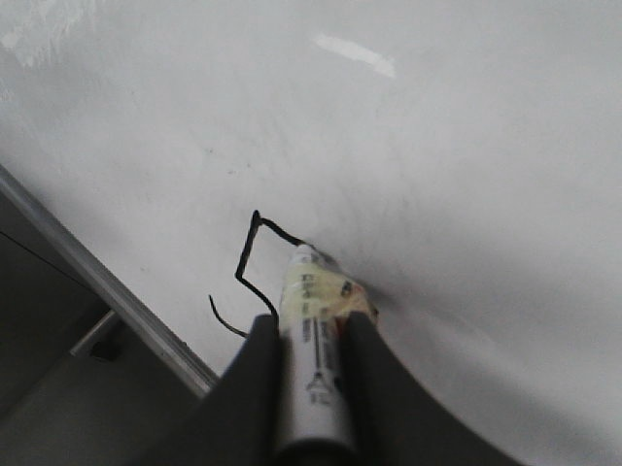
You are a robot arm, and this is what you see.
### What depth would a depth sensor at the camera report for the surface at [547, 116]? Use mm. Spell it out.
one hundred thirty-six millimetres

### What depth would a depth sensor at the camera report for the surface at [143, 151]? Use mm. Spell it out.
two hundred fifty-nine millimetres

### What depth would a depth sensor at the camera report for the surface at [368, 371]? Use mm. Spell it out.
eighty-six millimetres

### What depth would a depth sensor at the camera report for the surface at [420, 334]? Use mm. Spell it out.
one hundred seventy-nine millimetres

